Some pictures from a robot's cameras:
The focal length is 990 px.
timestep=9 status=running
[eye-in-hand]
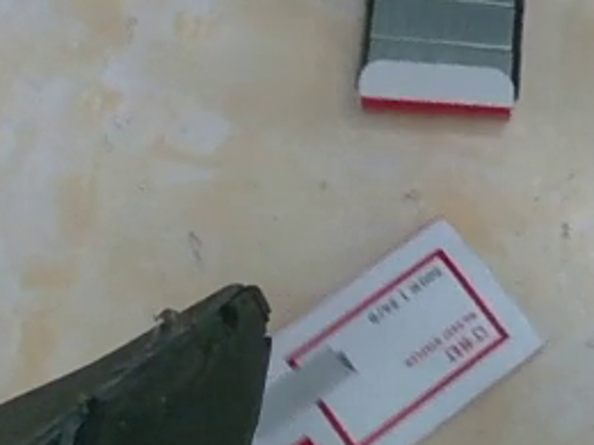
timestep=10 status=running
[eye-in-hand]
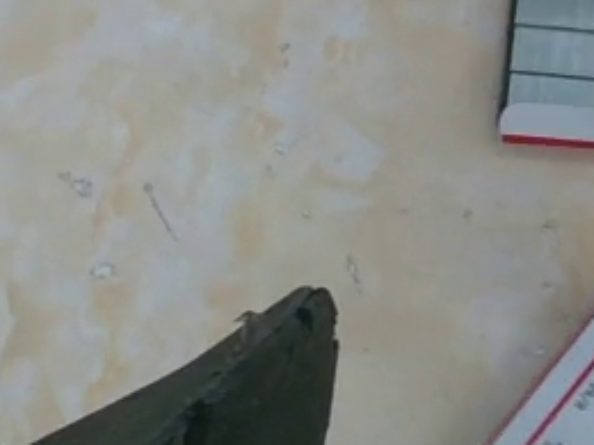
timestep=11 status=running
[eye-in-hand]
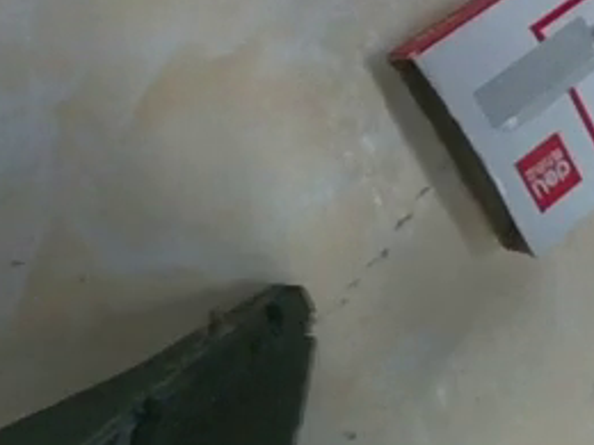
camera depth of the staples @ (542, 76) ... 6.2 inches
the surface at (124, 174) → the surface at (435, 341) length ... 2.2 inches
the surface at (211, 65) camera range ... 6.0 inches
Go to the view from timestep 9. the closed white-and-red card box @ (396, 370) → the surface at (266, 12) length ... 4.0 inches
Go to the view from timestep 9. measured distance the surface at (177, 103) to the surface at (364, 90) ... 1.9 inches
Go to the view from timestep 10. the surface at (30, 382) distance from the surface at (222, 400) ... 7.7 inches
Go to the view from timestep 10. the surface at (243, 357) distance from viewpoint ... 4.6 inches
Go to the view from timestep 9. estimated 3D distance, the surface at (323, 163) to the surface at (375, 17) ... 1.6 inches
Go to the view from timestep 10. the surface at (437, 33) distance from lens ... 10.5 inches
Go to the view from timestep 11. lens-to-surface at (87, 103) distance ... 5.8 inches
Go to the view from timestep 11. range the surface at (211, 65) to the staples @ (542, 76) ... 2.1 inches
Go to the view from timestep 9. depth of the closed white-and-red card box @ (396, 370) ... 9.1 inches
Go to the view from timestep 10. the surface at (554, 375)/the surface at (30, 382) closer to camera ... the surface at (554, 375)
